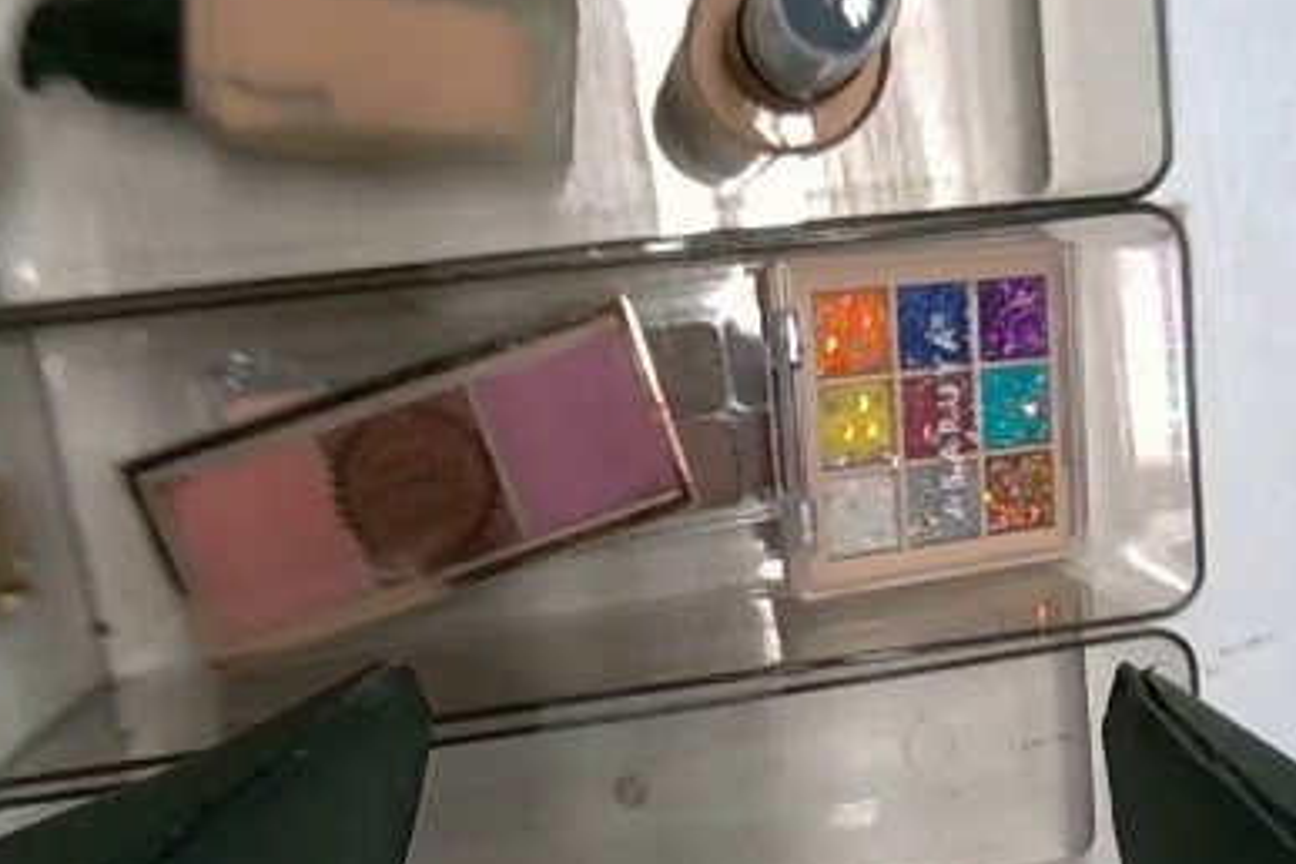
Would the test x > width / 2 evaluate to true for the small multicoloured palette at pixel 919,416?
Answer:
yes
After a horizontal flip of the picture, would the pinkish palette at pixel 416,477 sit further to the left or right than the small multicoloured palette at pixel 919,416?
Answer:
right
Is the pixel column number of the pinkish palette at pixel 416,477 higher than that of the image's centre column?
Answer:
no
